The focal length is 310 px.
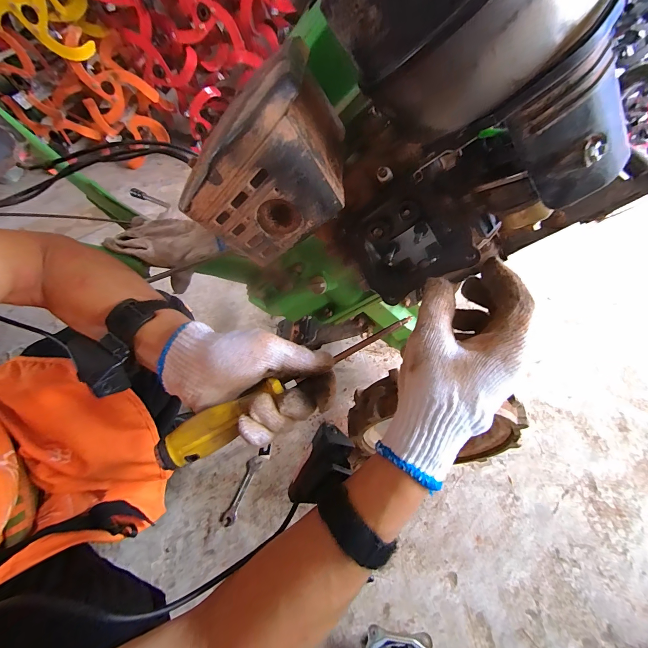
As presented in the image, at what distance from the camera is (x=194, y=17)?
44.57 inches

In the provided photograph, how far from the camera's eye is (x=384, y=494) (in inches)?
8.66

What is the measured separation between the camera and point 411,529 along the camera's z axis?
680 millimetres

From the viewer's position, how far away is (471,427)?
222mm

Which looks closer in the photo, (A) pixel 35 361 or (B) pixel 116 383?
(B) pixel 116 383

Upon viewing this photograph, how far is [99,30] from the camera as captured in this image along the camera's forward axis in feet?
4.038

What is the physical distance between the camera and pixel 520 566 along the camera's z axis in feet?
2.115

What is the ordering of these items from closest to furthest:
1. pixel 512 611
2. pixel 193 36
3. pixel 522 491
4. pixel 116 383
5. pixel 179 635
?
pixel 179 635
pixel 116 383
pixel 512 611
pixel 522 491
pixel 193 36

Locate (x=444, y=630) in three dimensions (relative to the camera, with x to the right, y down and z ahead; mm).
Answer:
(228, 577, 583)

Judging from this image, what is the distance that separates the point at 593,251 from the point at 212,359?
1363 millimetres

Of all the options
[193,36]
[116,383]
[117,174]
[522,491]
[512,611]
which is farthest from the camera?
[117,174]

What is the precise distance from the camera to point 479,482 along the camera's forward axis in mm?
738

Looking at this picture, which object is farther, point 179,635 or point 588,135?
point 179,635

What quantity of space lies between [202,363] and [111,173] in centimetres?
172.0

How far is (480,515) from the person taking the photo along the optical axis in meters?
0.696

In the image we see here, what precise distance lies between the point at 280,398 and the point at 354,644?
0.598 m

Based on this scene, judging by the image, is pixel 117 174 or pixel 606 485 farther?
pixel 117 174

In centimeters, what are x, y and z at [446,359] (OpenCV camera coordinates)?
(8.9, 2.6, 22.4)

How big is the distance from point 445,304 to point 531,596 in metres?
0.737

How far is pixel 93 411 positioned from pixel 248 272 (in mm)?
306

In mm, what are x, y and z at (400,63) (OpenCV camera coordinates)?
(43, -147, 175)

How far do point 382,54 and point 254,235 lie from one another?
0.470 ft

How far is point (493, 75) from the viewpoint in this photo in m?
0.170
